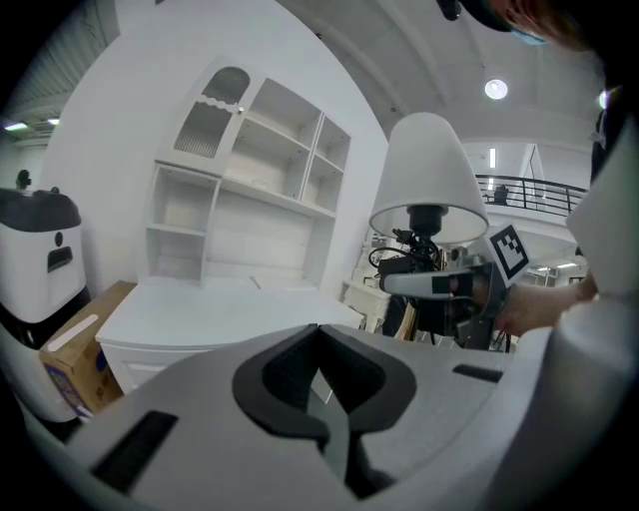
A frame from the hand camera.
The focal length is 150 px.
The z-distance from the camera to pixel column 184, row 229 is 49.5 centimeters.
From the viewpoint of this photo, the shade at column 426, row 169 is 11.2 centimeters away.
In this image, the depth of pixel column 285, row 296 is roughly 77.5 centimeters.
From the lens, pixel column 254, row 177 is about 81.5 centimeters away.
The picture puts pixel column 293, row 320 at a depth of 56.3 centimeters.
